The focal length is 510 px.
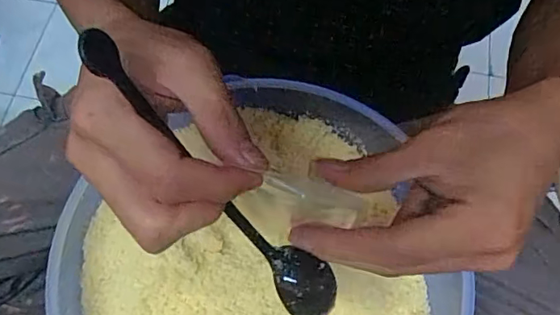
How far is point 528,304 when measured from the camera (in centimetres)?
46.5

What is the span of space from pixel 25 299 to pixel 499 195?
51.9cm

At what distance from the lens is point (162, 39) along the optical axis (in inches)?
9.88

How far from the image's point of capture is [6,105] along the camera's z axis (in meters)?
1.242

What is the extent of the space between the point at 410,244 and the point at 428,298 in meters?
0.197

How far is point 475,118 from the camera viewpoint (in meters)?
0.254

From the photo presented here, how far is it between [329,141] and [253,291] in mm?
141

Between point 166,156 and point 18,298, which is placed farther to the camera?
point 18,298

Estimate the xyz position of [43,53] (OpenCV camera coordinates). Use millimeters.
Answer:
(-599, -265, 1302)

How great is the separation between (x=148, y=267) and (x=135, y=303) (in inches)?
1.10

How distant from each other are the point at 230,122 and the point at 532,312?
369 mm

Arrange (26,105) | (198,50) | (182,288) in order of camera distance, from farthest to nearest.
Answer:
1. (26,105)
2. (182,288)
3. (198,50)

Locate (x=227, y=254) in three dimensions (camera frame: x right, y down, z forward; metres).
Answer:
(-0.041, 0.076, 0.400)

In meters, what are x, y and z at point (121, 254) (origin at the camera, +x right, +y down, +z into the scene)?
(-0.121, 0.074, 0.391)

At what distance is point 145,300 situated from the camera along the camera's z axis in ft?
1.242

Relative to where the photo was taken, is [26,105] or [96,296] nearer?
[96,296]

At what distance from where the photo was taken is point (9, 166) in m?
0.511

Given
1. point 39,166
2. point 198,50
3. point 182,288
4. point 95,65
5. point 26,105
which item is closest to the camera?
point 95,65

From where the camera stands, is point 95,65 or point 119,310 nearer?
point 95,65

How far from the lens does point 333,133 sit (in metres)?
0.438

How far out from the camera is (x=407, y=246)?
237 mm

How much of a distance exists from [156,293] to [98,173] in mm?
179

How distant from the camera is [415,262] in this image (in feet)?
0.774
